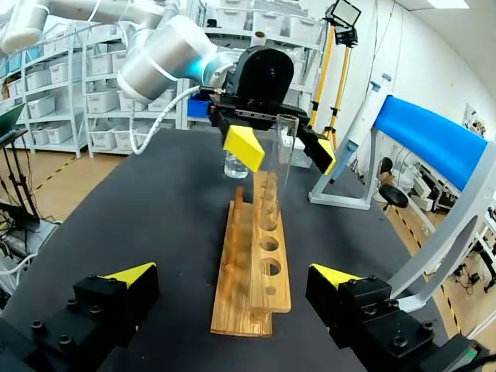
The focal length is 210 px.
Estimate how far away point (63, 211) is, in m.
1.312
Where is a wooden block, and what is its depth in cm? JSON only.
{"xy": [271, 279], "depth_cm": 17.6}
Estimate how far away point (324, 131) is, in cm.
191.8
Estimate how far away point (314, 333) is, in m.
0.202
